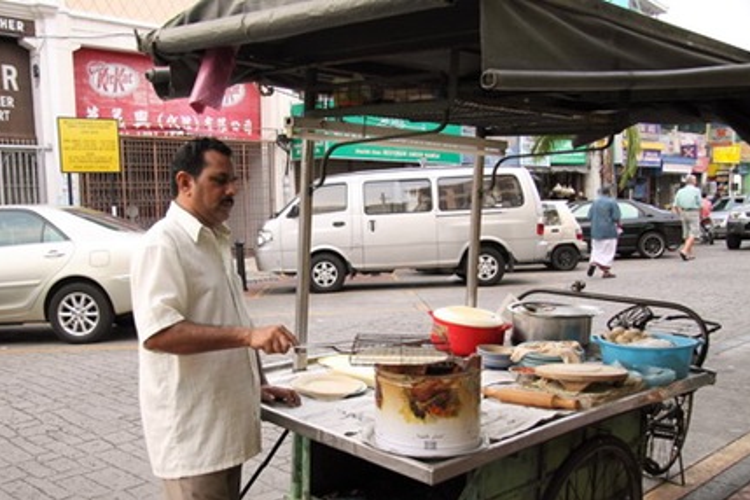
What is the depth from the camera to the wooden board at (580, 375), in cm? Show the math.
Opposite edges: (534, 375), (629, 373)
True size parallel to the image plane ≈ 36.0 cm
Size in pixels = √((629 − 534)² + (375 − 373)²) = 95 px
Focal length ≈ 730 px
Depth = focal length × true size ÷ size in pixels = 730 × 36.0 ÷ 95 = 276.6 cm
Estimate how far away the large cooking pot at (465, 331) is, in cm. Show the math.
Opposite edges: (431, 332), (509, 328)
True size parallel to the image plane ≈ 35.9 cm
Size in pixels = √((509 − 431)² + (332 − 328)²) = 78 px
Depth = focal length × true size ÷ size in pixels = 730 × 35.9 ÷ 78 = 336.0 cm
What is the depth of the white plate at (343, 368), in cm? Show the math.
Opposite edges: (319, 359), (374, 384)
True size parallel to the image plane ≈ 27.0 cm
Size in pixels = √((374 − 319)² + (384 − 359)²) = 60 px
Depth = focal length × true size ÷ size in pixels = 730 × 27.0 ÷ 60 = 328.5 cm
